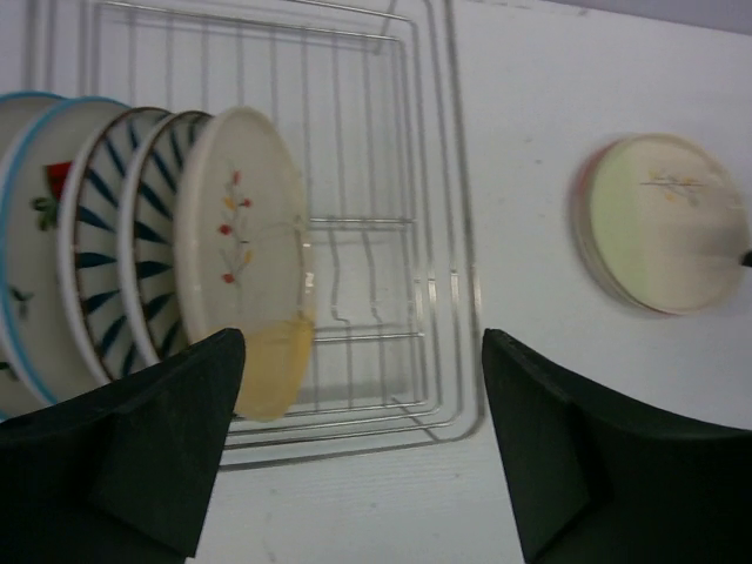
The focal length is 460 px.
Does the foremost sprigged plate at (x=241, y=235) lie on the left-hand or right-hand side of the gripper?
left
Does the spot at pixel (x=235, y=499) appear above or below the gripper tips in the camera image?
below
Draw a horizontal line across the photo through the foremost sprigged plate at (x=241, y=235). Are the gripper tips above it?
no
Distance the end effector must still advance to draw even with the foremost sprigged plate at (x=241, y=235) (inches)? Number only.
4.4
